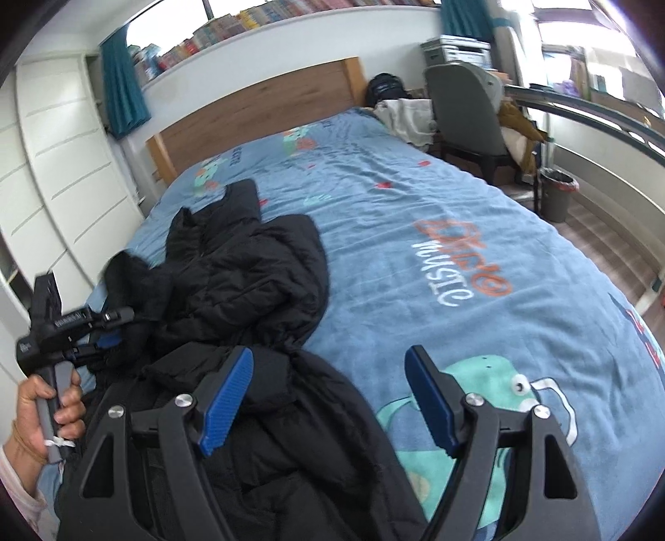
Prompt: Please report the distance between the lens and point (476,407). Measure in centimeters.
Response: 6.5 cm

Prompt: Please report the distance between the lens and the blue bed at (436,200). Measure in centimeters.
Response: 49.6 cm

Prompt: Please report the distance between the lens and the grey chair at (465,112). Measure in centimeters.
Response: 85.3 cm

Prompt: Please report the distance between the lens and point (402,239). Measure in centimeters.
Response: 42.7 cm

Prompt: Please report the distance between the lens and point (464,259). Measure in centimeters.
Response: 34.8 cm

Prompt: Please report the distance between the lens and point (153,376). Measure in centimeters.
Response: 25.2 cm

